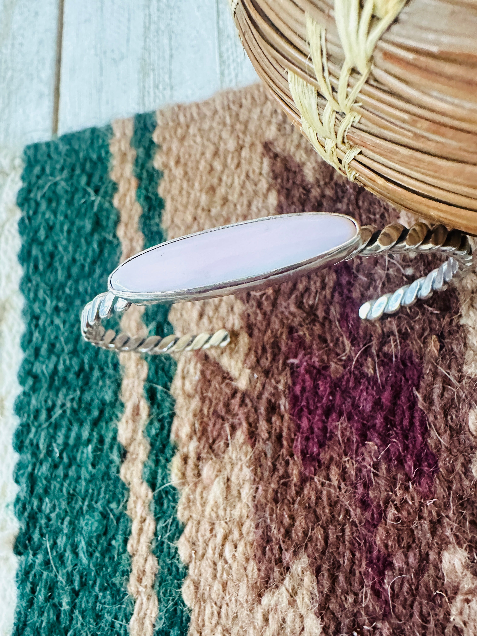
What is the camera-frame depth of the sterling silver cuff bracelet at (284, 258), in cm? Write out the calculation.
Opposite edges: (80, 315), (471, 246)
Actual size across the view ≈ 5.9 cm
Size in pixels = √((471 − 80)² + (315 − 246)²) = 397 px
Focal length ≈ 660 px
Depth = focal length × actual size / size in pixels = 660 × 5.9 / 397 = 9.8 cm
